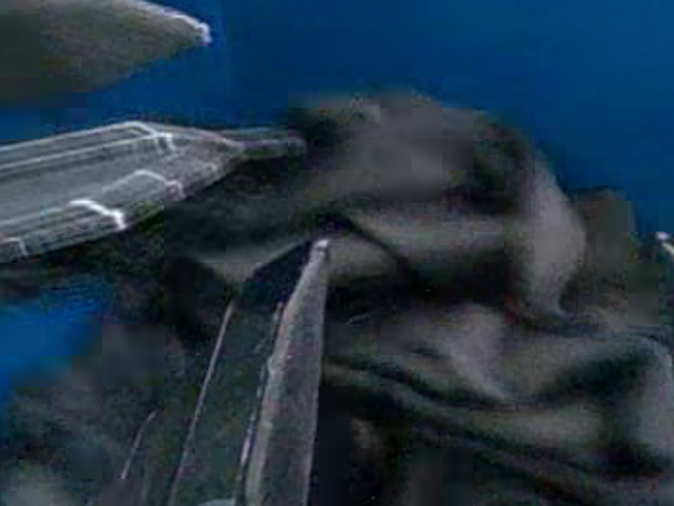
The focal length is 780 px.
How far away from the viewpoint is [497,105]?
0.798 ft

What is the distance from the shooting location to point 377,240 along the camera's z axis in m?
0.223

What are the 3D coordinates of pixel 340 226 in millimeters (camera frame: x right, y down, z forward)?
(1, -8, 226)

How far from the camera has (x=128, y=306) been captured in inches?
9.39

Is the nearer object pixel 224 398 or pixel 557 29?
pixel 224 398

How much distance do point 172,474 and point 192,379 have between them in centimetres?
1.3

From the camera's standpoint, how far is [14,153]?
0.112 metres

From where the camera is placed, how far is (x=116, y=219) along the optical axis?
0.107 metres

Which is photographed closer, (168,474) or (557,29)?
(168,474)

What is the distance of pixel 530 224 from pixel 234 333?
0.145m

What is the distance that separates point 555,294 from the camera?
212mm

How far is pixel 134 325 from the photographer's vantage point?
0.776ft

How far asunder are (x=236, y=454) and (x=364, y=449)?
0.142 meters

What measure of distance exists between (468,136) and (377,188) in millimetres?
31

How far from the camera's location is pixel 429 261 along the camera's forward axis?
0.219 metres

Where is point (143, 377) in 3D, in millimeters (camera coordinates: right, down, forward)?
(-53, 34, 229)

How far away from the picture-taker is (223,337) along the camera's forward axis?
0.279 feet

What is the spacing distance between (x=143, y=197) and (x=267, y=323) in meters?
0.034

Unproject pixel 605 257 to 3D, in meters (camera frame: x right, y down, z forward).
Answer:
(0.082, 0.002, 0.234)

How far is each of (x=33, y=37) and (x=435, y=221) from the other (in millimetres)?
122

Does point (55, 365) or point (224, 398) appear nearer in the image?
point (224, 398)
